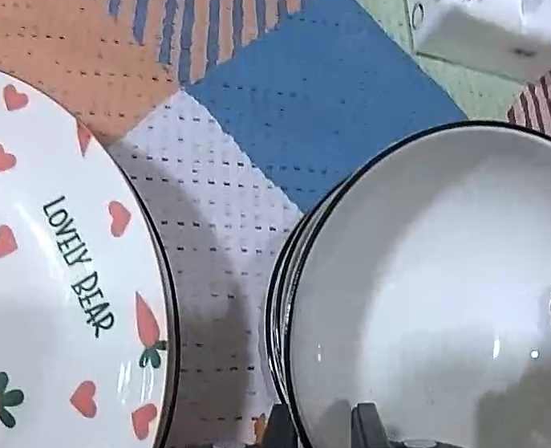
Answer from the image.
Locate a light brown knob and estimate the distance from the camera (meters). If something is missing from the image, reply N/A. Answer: N/A
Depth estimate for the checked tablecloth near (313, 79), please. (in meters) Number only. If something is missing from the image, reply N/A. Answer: 0.297
